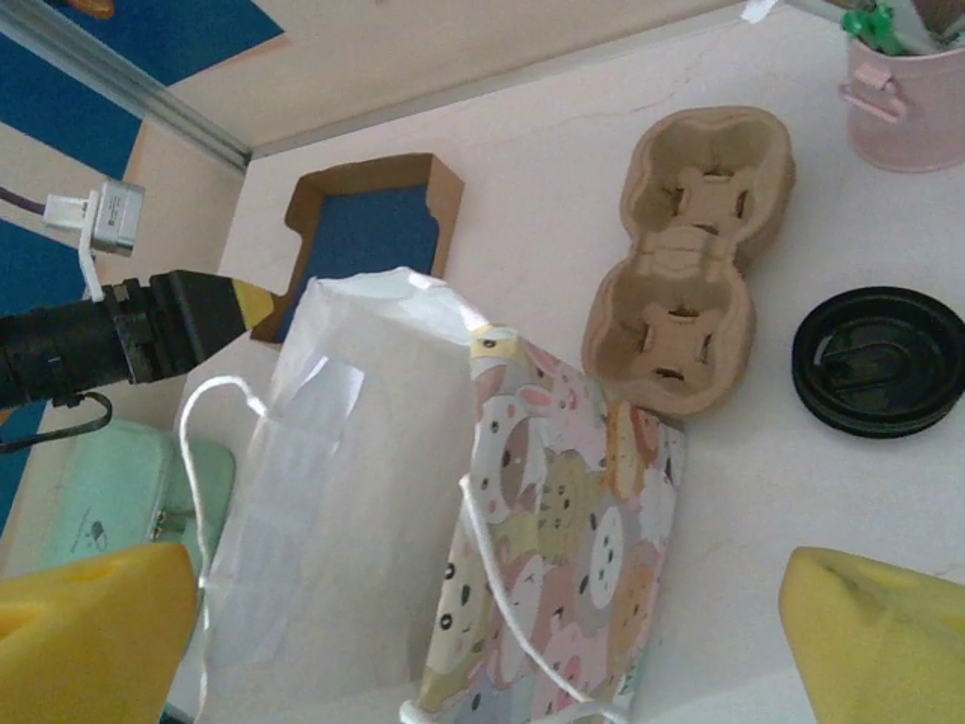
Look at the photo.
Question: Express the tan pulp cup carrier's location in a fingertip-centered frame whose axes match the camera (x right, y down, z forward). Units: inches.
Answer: (5.3, -2.0, 13.2)

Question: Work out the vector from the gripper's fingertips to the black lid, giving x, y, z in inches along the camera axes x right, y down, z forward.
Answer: (9.6, -1.5, 10.5)

